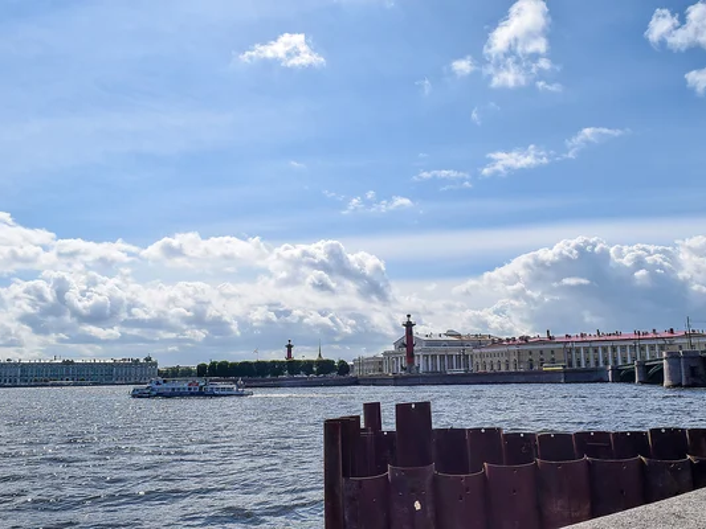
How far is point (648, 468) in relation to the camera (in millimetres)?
7416

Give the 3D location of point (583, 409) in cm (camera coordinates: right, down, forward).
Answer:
(1376, 866, 4267)

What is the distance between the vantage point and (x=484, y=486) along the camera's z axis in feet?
23.3

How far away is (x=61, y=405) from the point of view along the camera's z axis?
79699mm

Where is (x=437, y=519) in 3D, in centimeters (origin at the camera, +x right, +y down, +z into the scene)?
(83, 248, 699)

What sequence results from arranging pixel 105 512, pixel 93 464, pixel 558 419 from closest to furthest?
pixel 105 512 → pixel 93 464 → pixel 558 419

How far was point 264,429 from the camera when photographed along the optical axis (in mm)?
36301

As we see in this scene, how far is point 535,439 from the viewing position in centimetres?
894

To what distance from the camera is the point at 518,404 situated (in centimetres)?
5211

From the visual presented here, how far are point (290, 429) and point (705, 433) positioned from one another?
2893 centimetres

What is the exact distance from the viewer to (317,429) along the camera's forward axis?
34.9m

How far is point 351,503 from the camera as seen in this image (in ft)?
23.7

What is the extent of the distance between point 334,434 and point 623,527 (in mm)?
5189

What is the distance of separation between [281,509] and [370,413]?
17.8 feet

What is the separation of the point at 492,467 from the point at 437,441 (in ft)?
7.80

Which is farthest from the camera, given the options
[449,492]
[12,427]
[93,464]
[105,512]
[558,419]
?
[12,427]

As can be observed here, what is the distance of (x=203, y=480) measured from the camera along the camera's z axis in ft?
63.9

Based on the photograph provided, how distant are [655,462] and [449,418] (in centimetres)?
3109

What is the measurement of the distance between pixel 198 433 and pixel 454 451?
93.8 feet

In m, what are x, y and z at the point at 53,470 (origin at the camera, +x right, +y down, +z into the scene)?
(-9.53, 6.56, 23.06)

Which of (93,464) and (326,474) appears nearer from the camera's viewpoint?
(326,474)

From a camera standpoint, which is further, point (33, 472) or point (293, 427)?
point (293, 427)

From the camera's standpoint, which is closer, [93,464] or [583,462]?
[583,462]
